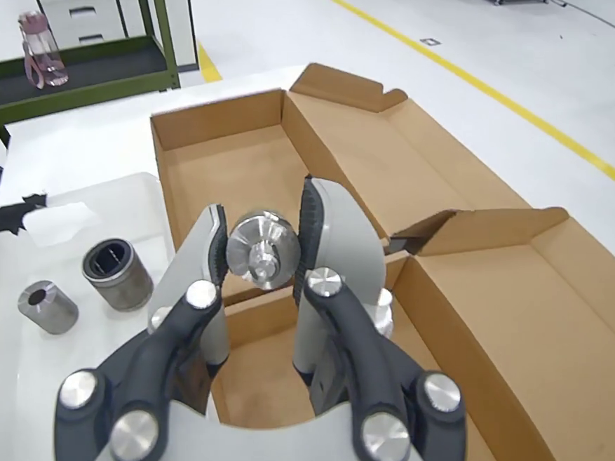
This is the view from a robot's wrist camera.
how long the short metal cylinder is? Approx. 6.1 cm.
